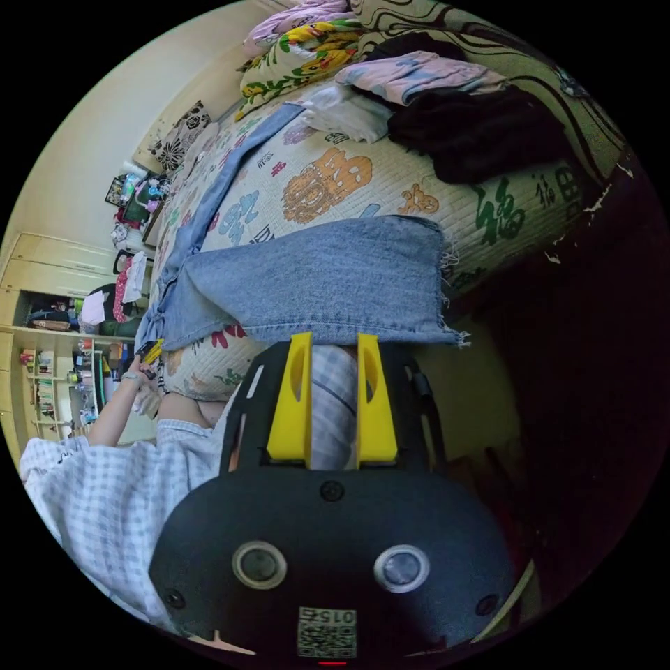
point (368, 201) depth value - 25.1 centimeters.
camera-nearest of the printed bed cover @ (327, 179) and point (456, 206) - Point (456, 206).
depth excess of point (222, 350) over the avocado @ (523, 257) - No avocado visible.
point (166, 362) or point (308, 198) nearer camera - Point (308, 198).
